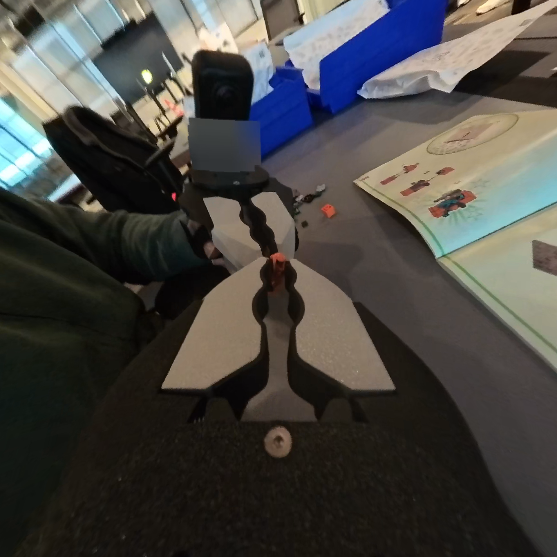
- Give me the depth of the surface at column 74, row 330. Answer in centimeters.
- Maybe 24 cm.
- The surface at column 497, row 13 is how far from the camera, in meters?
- About 2.02 m.
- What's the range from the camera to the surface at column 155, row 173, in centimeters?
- Looks like 118 cm.
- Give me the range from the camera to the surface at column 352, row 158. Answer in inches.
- Roughly 15 in.
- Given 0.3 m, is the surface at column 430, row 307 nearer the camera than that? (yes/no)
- yes
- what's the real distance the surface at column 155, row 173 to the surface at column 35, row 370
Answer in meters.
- It's about 1.23 m.
